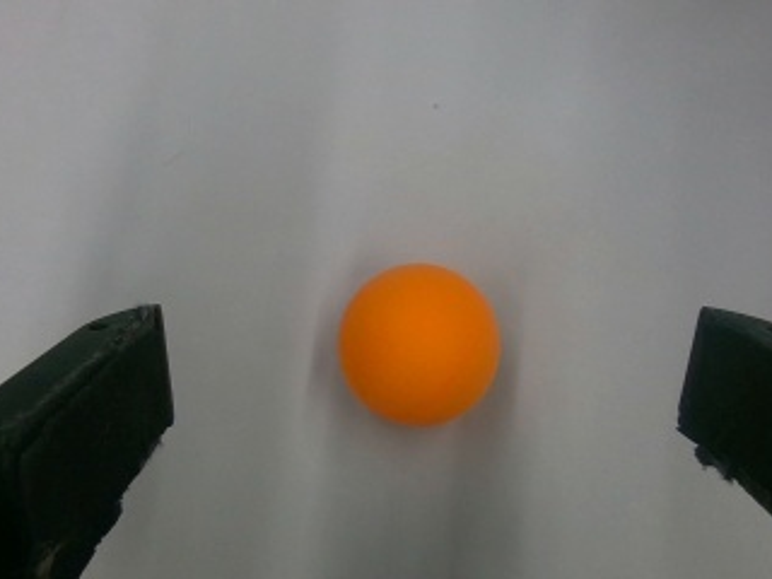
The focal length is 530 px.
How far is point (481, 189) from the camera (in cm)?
16.1
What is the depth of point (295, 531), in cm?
14.8
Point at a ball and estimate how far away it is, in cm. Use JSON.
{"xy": [420, 346], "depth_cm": 11.6}
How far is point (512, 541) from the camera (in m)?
0.14
